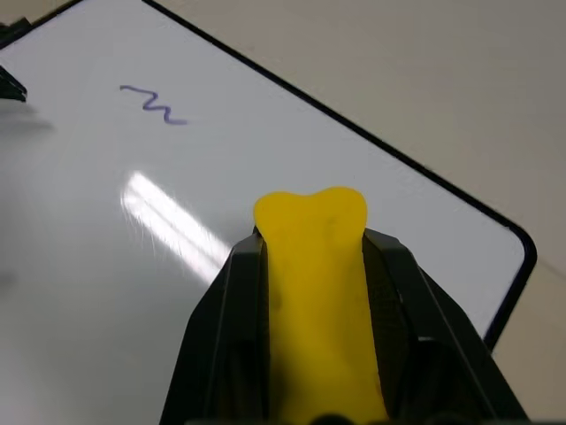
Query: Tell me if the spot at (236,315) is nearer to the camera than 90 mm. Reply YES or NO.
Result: YES
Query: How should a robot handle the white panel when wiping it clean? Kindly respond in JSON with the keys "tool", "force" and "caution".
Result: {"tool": "a soft, dry cloth or a felt eraser", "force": "light, even pressure", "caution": "avoid scraping the glossy surface with the hard parts of the gripper"}
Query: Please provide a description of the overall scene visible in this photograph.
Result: The photograph shows a glossy white panel resembling a whiteboard, with a black border and a short purple squiggle drawn on it, set against a plain beige background. A yellow and black gripper extends into view from the bottom, and a bright reflection of light appears on the panel. Part of a dark object is visible at the left edge.
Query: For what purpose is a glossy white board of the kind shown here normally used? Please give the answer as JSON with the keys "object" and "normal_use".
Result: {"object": "whiteboard", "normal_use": "writing or drawing with erasable markers"}
